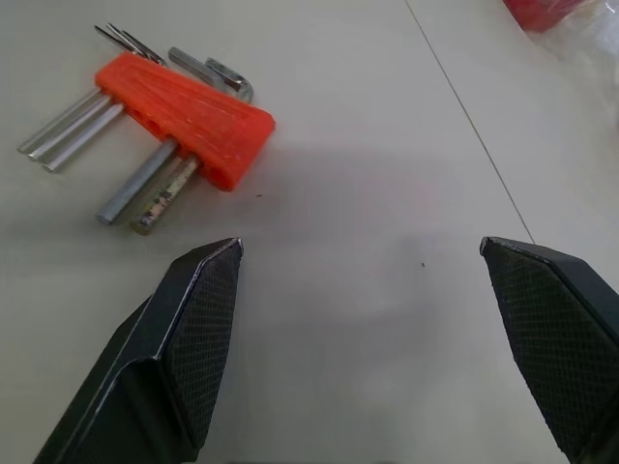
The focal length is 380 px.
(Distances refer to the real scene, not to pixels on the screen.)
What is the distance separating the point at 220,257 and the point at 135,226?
35 mm

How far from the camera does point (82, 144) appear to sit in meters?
0.111

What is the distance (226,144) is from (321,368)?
69mm

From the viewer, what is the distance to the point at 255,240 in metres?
0.115

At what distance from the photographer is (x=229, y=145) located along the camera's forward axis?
113 mm

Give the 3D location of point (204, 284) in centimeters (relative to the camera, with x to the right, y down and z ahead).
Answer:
(-1.9, 1.0, 7.4)

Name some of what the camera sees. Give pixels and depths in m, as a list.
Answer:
- holder [189, 107]: 0.115 m

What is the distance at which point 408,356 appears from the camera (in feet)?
0.368

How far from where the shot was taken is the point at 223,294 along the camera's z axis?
0.085 metres

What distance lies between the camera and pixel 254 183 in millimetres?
125

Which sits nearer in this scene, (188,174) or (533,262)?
(533,262)

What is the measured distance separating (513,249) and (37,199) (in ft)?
0.389

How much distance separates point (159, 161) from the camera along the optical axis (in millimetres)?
109

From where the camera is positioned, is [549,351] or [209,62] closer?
[549,351]

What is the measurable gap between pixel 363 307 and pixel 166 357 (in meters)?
0.069

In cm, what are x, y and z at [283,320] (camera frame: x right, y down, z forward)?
(-0.5, 2.4, 10.6)

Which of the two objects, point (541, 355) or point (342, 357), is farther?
point (342, 357)

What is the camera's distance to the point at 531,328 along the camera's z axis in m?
0.079
